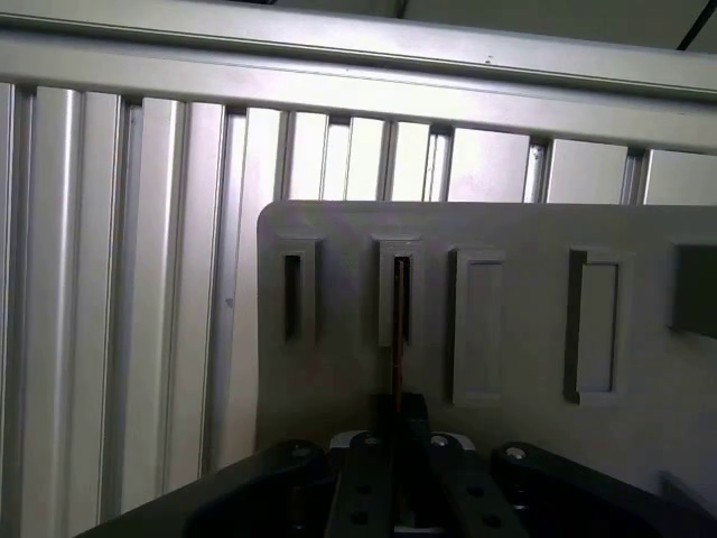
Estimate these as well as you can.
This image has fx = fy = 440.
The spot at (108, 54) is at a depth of 16.5 cm.
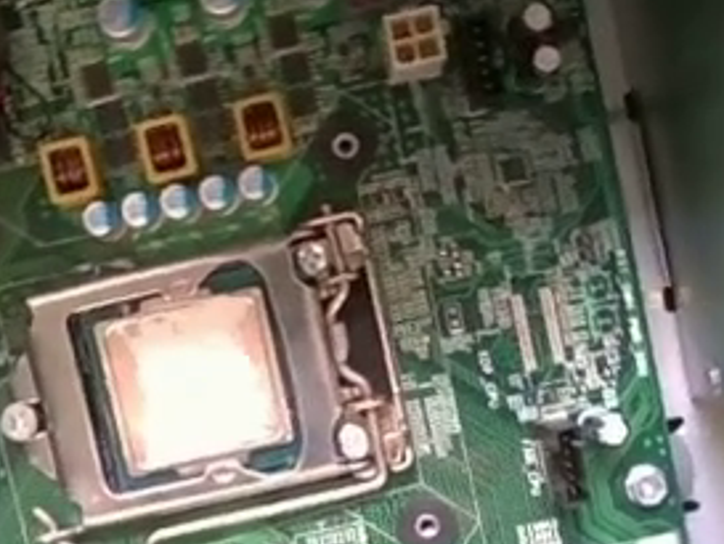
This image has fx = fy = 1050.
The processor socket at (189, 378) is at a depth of 19.6 cm.
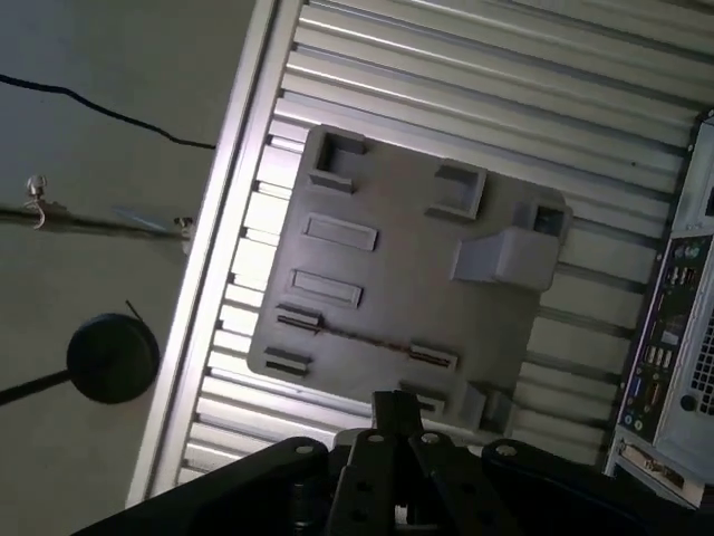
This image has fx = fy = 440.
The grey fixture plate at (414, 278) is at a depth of 35.6 cm.
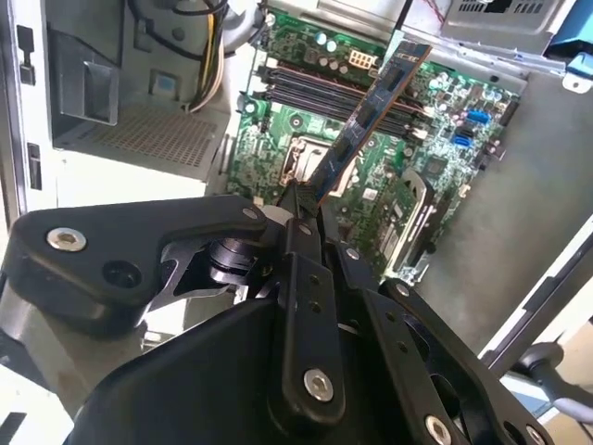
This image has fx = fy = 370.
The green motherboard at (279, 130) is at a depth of 34.1 cm.
